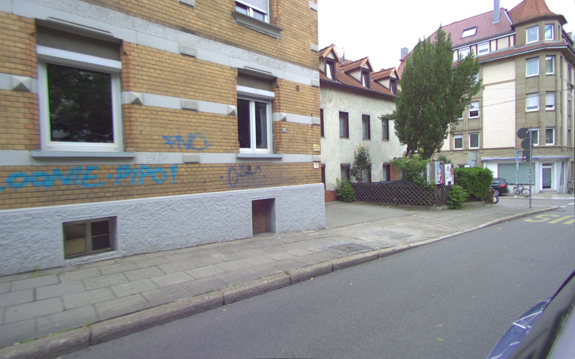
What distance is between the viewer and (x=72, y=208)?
481 centimetres

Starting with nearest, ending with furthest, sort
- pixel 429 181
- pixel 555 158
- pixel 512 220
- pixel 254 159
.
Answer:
pixel 254 159
pixel 512 220
pixel 429 181
pixel 555 158

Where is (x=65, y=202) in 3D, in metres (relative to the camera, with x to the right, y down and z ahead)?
(-3.53, 0.41, 4.82)

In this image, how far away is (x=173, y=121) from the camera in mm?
5977

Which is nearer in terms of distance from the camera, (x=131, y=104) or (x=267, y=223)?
(x=131, y=104)

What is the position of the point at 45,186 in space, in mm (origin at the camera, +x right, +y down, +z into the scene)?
(-3722, 160, 4640)

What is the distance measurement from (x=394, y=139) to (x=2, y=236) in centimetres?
2103

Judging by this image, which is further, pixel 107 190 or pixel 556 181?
pixel 556 181

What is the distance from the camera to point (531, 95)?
28.6 meters

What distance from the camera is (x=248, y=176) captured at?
719 centimetres

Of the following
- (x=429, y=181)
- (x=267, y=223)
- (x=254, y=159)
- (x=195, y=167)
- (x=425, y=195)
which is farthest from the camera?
(x=425, y=195)

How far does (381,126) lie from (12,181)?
19.4 meters

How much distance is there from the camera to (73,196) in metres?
4.90

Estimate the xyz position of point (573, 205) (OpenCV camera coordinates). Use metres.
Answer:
(17.17, 1.69, 17.58)

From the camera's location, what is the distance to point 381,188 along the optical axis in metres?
15.7

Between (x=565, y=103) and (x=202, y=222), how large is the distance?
3714 cm

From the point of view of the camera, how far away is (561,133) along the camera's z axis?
2779 cm

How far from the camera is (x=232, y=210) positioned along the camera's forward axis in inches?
269

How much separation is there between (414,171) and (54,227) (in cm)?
1392

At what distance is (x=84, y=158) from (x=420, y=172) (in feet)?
44.5

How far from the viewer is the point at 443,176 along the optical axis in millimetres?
13995

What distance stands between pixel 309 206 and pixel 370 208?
6.39 meters
